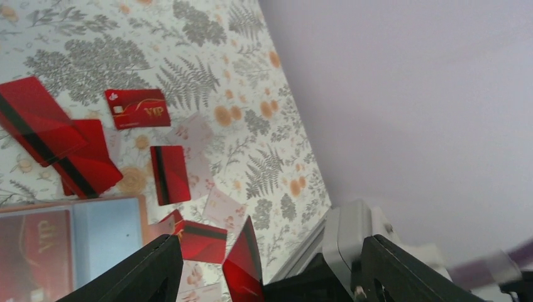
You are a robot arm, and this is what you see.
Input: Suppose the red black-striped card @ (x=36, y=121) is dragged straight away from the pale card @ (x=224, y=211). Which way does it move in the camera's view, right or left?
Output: left
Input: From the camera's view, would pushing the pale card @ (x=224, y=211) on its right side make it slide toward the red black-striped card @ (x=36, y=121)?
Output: yes
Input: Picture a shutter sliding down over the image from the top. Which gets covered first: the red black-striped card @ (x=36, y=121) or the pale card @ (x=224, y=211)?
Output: the red black-striped card
